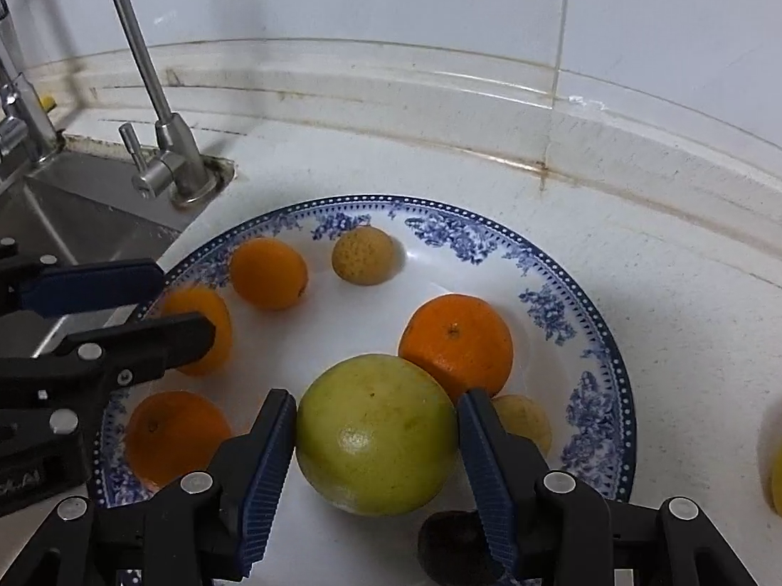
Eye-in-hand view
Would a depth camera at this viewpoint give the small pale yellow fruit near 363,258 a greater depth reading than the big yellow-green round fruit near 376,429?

yes

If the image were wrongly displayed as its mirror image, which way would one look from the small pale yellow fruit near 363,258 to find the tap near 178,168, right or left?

right

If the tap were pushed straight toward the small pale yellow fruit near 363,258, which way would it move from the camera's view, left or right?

right

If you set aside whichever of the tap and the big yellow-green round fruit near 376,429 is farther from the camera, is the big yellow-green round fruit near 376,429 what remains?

yes

